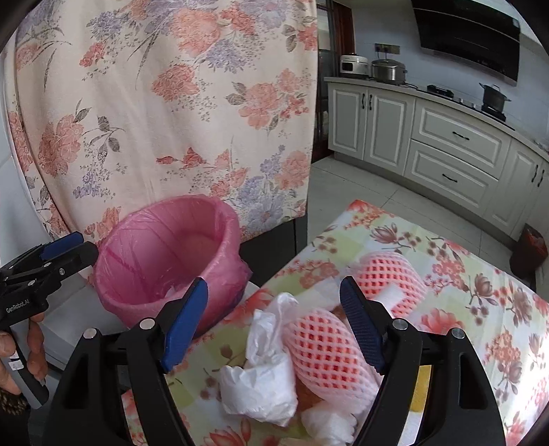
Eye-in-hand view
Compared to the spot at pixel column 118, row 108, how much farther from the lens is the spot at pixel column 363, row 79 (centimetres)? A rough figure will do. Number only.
116
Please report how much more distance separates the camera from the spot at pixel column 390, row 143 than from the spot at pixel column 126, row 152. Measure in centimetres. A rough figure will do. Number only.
109
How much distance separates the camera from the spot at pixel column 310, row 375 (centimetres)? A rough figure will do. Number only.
15
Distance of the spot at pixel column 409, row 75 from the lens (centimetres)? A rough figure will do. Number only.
128
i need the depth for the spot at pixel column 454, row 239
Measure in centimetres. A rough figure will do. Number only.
105
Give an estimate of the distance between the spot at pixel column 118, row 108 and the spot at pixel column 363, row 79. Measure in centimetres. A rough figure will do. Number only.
184
